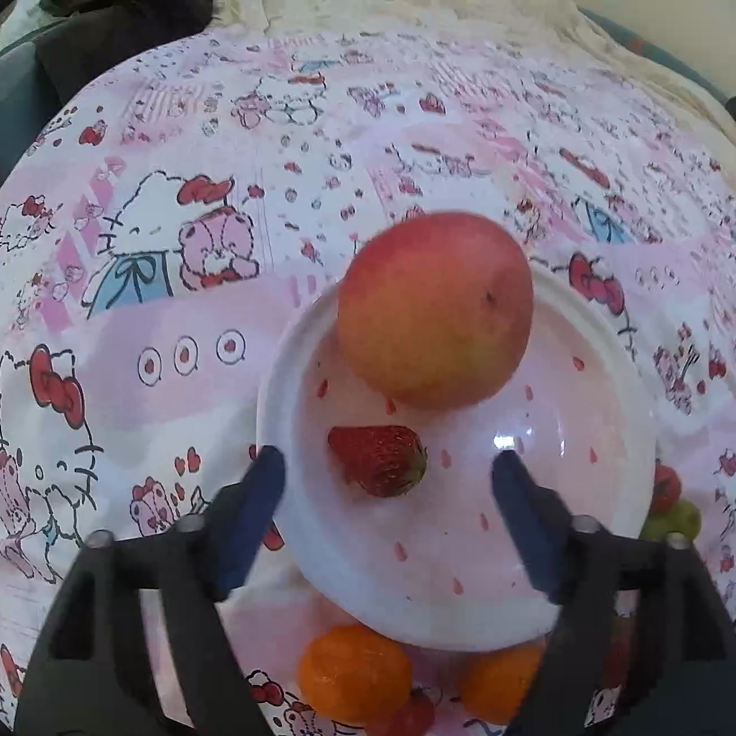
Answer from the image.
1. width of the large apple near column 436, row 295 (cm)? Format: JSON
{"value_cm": 7.1}
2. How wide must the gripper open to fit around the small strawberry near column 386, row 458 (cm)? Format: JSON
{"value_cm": 3.5}
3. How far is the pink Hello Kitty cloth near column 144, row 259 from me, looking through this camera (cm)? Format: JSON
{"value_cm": 14.4}
